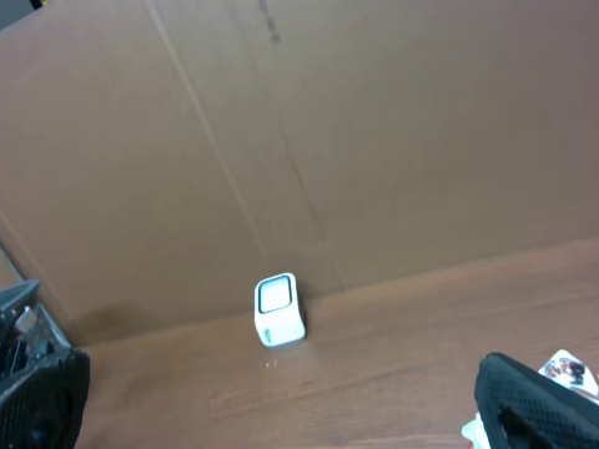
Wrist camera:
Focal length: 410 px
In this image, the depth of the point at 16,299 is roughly 73.6 centimeters.
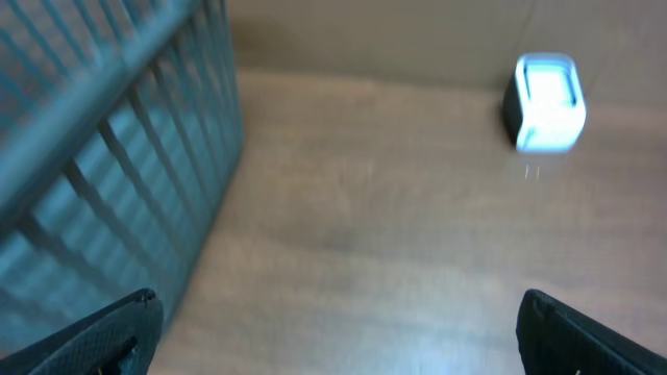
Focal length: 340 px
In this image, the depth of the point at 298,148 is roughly 54.8 centimeters.
